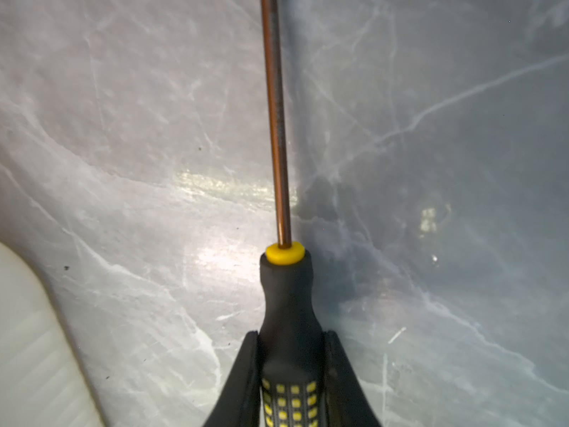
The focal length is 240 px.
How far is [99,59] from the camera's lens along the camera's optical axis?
9.5 centimetres

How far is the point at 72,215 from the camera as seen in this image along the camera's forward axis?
0.440ft

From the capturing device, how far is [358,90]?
74 millimetres

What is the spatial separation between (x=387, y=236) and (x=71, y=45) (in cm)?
14.0

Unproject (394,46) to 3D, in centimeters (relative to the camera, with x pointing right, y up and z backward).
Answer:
(3.2, 4.6, -6.7)

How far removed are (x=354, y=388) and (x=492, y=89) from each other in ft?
0.289

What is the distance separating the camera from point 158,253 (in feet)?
0.417

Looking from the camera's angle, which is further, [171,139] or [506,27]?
[171,139]

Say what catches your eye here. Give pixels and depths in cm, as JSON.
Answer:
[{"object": "screwdriver", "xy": [285, 295], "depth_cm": 8.4}]

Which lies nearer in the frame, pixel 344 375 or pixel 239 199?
pixel 344 375

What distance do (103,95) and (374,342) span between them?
6.07 inches

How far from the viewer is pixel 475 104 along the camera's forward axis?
0.066 meters

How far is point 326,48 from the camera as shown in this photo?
2.84 inches

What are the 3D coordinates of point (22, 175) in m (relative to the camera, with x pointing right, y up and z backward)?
(-0.136, 0.019, -0.133)

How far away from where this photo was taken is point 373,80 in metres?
0.072

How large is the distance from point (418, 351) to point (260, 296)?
7.6 cm

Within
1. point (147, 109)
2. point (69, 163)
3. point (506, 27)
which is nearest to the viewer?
point (506, 27)

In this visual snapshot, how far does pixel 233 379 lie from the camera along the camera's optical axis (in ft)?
0.231
